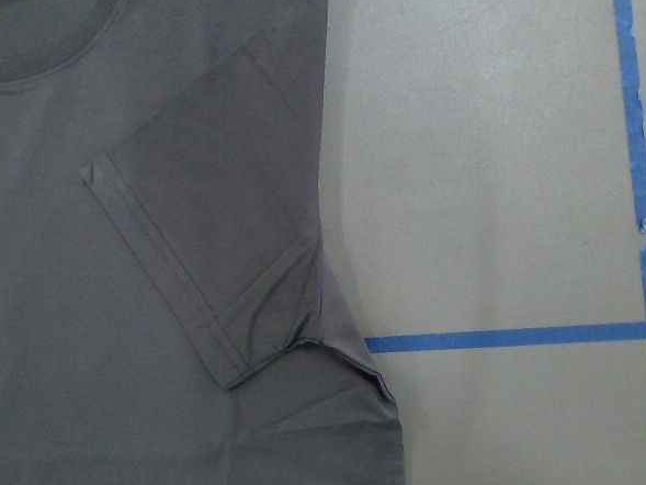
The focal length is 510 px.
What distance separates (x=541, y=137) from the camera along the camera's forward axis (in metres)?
0.299

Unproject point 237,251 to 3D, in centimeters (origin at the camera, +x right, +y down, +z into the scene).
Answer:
(-5.4, 0.6, 31.9)

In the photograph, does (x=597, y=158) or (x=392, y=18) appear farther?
(x=392, y=18)

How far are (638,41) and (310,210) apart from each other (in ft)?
0.709

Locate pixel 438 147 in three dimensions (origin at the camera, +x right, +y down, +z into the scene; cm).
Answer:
(7.0, -5.8, 30.8)

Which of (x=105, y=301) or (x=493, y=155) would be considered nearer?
(x=493, y=155)

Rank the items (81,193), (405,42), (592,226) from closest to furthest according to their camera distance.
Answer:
(592,226) → (405,42) → (81,193)

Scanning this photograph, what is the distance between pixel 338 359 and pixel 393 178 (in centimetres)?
11.5

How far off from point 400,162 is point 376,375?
12.8 cm

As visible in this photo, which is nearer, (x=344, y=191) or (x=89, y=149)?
(x=344, y=191)

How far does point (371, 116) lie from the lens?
31.5 cm

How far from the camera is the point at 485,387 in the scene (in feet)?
0.966

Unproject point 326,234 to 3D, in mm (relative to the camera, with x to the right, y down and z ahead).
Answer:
(2, -5, 314)

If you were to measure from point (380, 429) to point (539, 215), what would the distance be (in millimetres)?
157

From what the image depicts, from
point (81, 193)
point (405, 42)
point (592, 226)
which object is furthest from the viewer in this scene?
point (81, 193)

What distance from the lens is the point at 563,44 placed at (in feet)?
0.988

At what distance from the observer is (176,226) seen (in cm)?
32.6

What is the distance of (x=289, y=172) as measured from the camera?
31.9cm

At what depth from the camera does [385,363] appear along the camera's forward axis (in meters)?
0.304

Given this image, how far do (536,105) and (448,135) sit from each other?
5.4 cm

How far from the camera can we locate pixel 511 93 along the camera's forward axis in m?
0.303

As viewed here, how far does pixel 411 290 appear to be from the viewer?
30.4 centimetres
